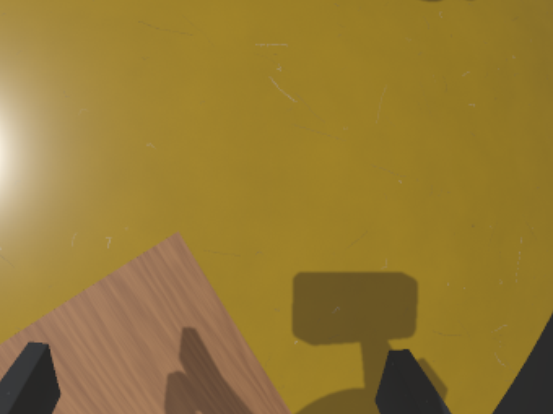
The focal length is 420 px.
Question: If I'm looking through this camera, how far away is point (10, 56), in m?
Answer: 0.171 meters.

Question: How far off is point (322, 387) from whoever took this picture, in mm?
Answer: 224 millimeters.

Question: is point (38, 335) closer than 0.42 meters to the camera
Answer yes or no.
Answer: Yes.

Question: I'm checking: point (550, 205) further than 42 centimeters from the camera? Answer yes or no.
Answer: No.

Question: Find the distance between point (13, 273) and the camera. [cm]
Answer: 16.9 centimeters.

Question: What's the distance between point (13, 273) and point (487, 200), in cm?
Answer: 29.3 centimeters.

